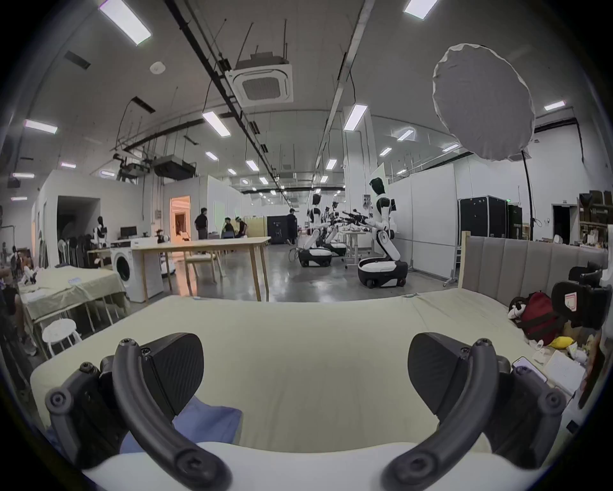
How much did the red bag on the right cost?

The photo can't show its price.

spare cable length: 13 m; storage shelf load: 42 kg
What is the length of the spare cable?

The spare cable is 13 m long.

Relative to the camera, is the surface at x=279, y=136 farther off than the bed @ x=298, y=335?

Yes

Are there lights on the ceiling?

Yes, several are lit.

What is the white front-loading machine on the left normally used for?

It is normally used for washing clothes.

